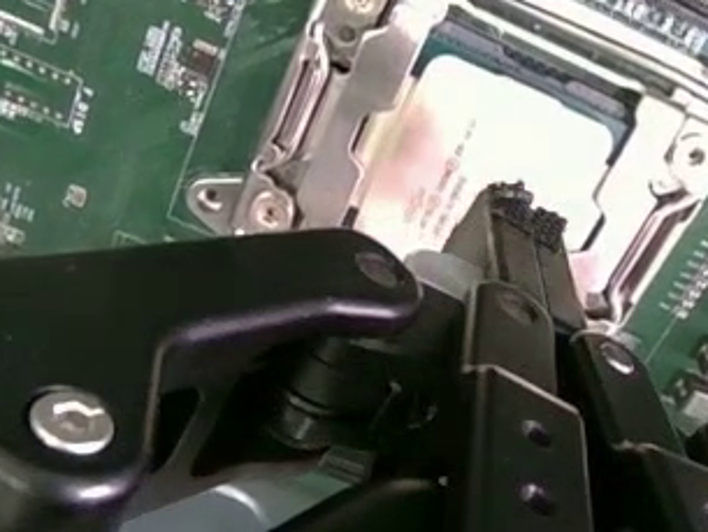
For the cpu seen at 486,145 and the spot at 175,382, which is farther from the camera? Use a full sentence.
Comparing how far the cpu seen at 486,145 and the spot at 175,382 are from the camera, the farther is the cpu seen at 486,145.
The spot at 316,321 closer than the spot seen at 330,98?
yep
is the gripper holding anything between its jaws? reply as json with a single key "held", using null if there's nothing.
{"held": null}
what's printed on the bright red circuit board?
the circuit board is actually green, with small white markings printed on it that are too blurry to read.
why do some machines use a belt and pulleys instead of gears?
belts can carry motion between shafts that are far apart, and they run quietly without needing oil.
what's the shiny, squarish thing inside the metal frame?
it's a computer processor sitting in its socket.
